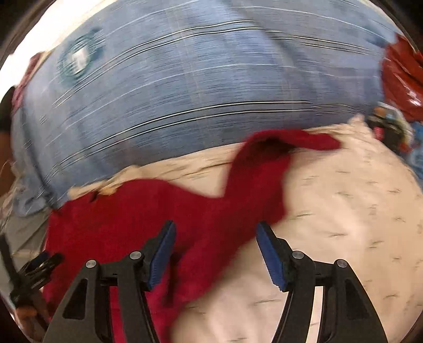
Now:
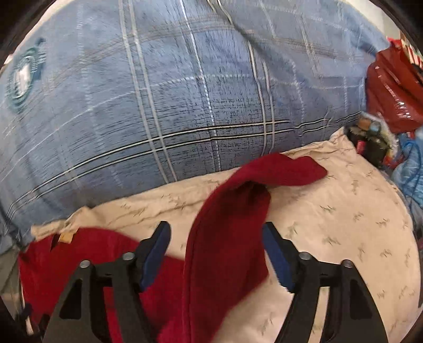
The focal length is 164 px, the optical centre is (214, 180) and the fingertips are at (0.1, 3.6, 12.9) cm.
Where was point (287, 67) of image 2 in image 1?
[306, 58]
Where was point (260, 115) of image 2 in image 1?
[284, 96]
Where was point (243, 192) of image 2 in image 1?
[266, 150]
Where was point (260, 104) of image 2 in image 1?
[284, 86]
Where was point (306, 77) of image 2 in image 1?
[323, 67]
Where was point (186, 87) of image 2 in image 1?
[226, 72]
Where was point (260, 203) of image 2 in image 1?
[281, 161]
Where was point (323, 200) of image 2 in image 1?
[338, 165]
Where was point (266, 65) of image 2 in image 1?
[288, 56]
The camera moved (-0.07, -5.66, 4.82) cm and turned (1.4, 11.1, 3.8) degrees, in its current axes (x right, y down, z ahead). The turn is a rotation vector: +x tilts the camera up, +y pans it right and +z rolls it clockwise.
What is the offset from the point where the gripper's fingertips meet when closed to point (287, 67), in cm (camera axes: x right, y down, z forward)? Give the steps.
In image 1: (306, 58)
Lens distortion: too large to triangulate
Depth ≈ 18.1 cm
Right of the camera ≈ 10.8 cm
Down from the camera ≈ -16.9 cm
Offset = (right, down, depth) - fingertips = (10.8, -16.9, 18.1) - (0.1, 3.6, 12.9) = (10.7, -20.5, 5.2) cm
Between the fingers? no
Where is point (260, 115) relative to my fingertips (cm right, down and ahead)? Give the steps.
In image 1: (284, 96)
Lens distortion: too large to triangulate
Depth ≈ 21.3 cm
Right of the camera ≈ 6.4 cm
Down from the camera ≈ -9.2 cm
Offset = (right, down, depth) - fingertips = (6.4, -9.2, 21.3) - (0.1, 3.6, 12.9) = (6.3, -12.8, 8.4) cm
Between the fingers? no
